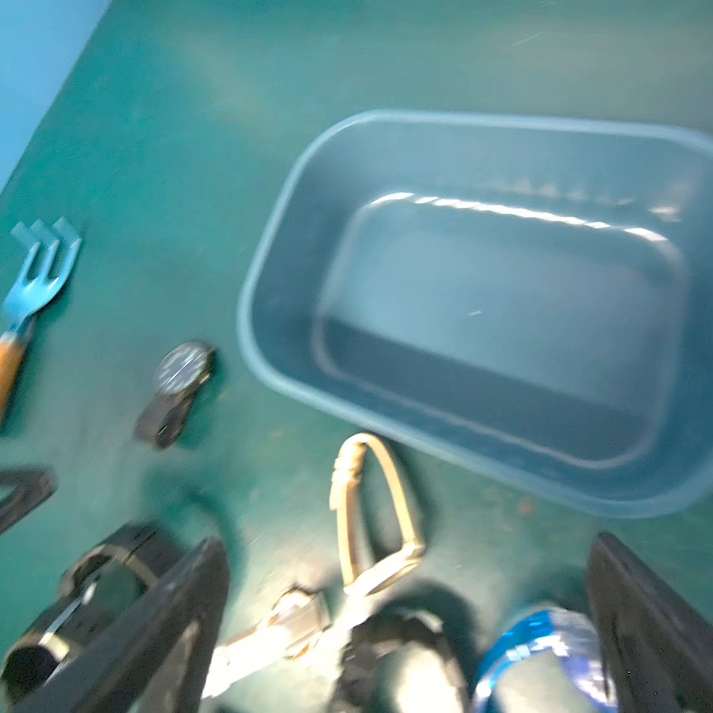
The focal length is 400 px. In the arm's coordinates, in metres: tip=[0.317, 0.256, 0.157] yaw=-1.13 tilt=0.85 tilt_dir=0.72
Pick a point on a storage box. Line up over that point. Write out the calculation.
Storage box: pixel (259, 322)
Spot straight below the gripper: (473, 530)
Offset right in the picture: about -0.113 m
Offset up in the picture: about 0.107 m
Picture right, in the arm's axes = (cos(yaw), sin(yaw)) = (cos(-1.13), sin(-1.13)) = (0.427, -0.904)
Picture up, in the arm's axes = (-sin(yaw), cos(yaw)) = (0.904, 0.427)
Move = offset right * picture right + offset up * picture up = -0.113 * (0.427, -0.904) + 0.107 * (0.904, 0.427) = (0.048, 0.148) m
Goal = tip + move = (0.317, 0.256) + (0.048, 0.148) = (0.365, 0.404) m
Distance to move = sqrt(0.048^2 + 0.148^2) = 0.156 m
Already lined up (within 0.02 m)? 0.156 >= 0.02, so no
